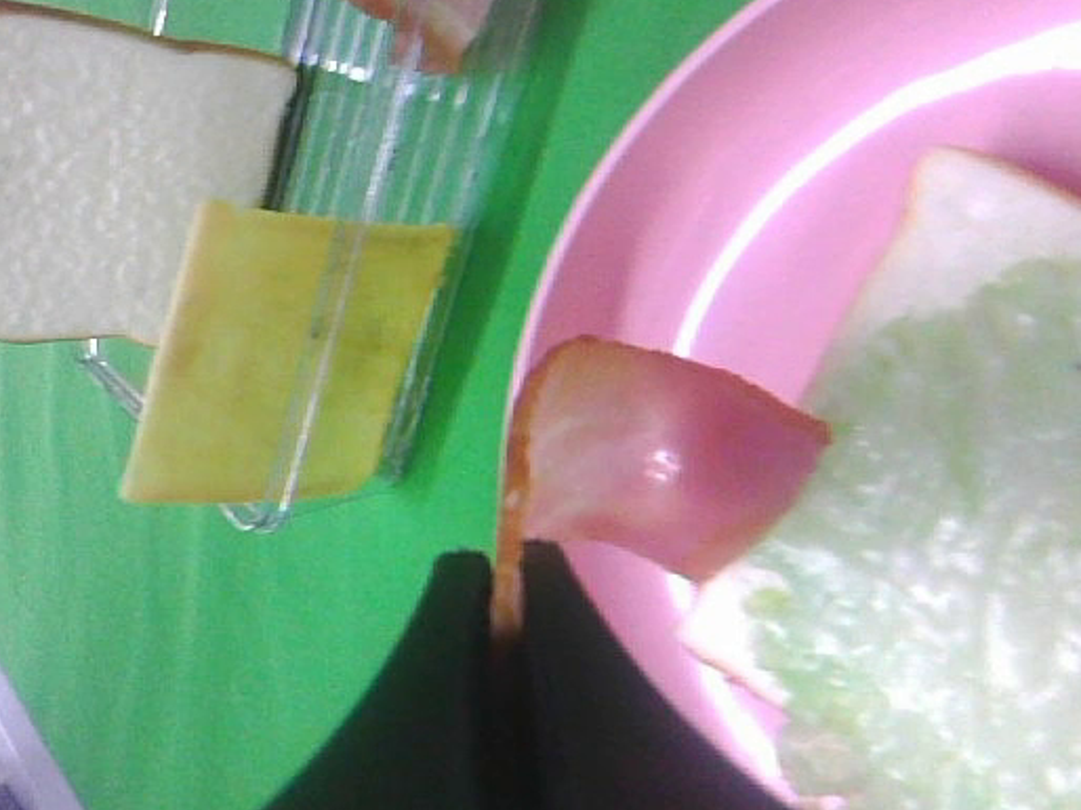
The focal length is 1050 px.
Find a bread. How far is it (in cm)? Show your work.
Location: (13, 158)
Edges: (1, 338), (69, 15)
Size in the image = √((69 − 1)² + (338 − 15)²) = 330 px
True size ≈ 9.7 cm
Depth = focal length × true size / size in the image = 1050 × 9.7 / 330 = 30.9 cm
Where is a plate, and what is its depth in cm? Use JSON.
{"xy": [981, 22], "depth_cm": 18.9}
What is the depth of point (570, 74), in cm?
26.7
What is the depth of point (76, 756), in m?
0.451
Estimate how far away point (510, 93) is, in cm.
28.1
